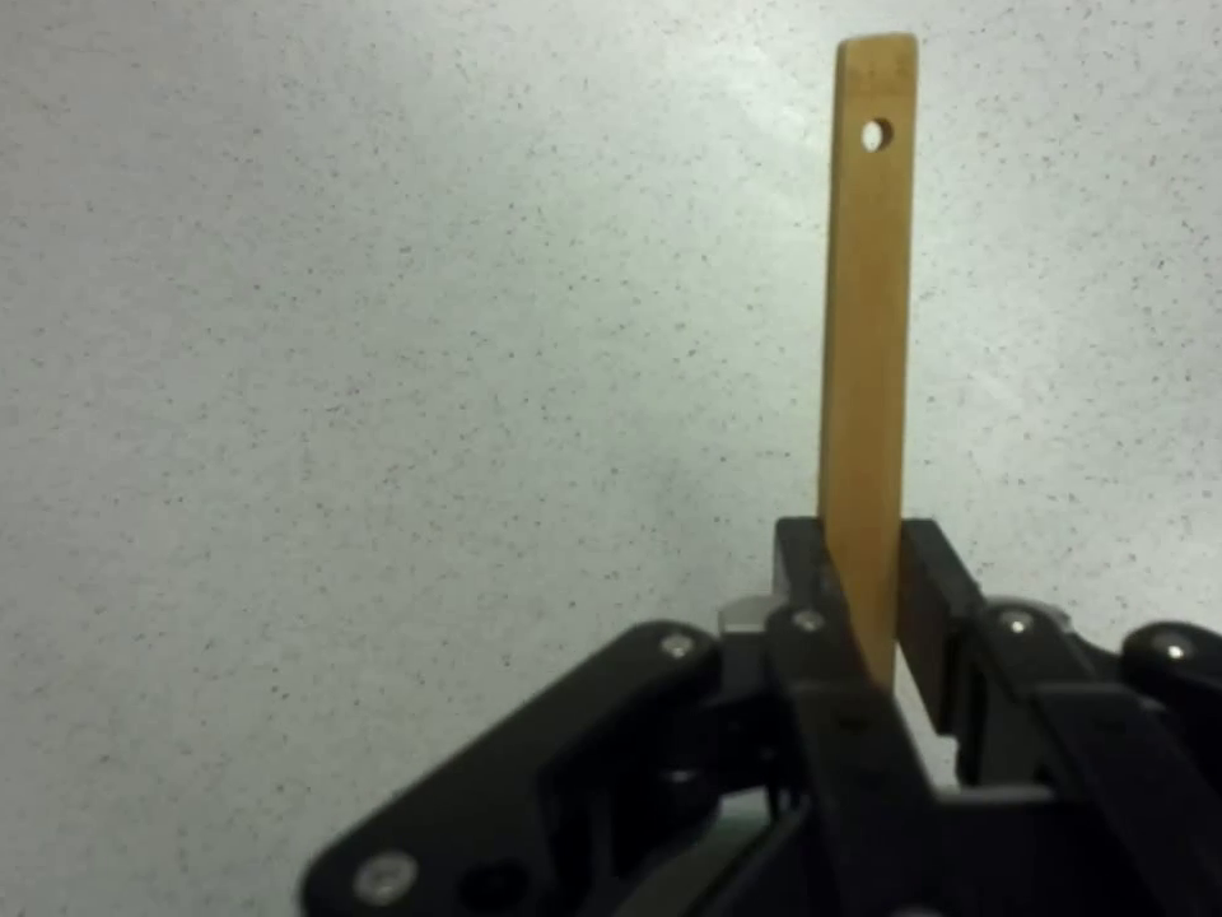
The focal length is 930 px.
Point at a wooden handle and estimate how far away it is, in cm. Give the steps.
Pixel: (844, 511)
Edges: (826, 357), (906, 360)
Apparent size = √((906 − 826)² + (360 − 357)²) = 80 px
Actual size ≈ 1.3 cm
Distance from the camera = focal length × actual size / apparent size = 930 × 1.3 / 80 = 15.1 cm
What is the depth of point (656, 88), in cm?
31.9
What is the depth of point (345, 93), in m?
0.333
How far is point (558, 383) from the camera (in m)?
0.304
